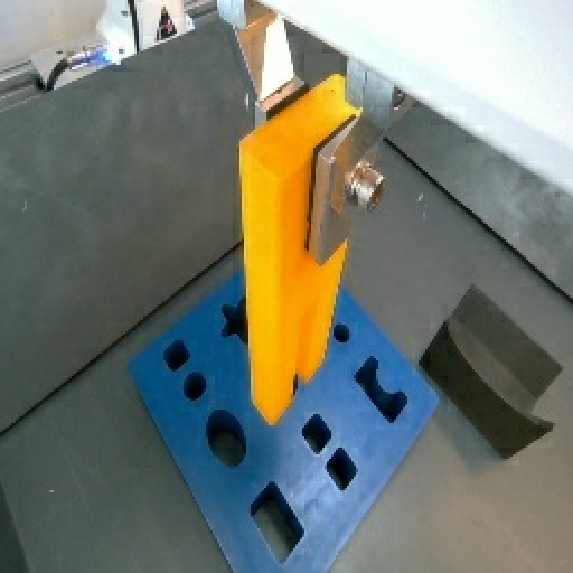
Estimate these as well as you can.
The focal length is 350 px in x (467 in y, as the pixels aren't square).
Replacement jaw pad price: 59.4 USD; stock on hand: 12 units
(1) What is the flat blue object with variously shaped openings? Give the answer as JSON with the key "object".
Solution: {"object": "board with shaped holes"}
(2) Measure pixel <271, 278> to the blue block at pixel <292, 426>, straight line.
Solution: About 8.7 inches.
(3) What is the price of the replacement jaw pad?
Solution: The replacement jaw pad costs 59.4 USD.
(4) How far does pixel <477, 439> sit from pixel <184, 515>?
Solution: I get 12.8 inches.
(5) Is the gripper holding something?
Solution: Yes, the gripper is holding an object between its jaws.
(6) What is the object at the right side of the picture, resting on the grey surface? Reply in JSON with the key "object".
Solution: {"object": "dark block with a curved cutout"}
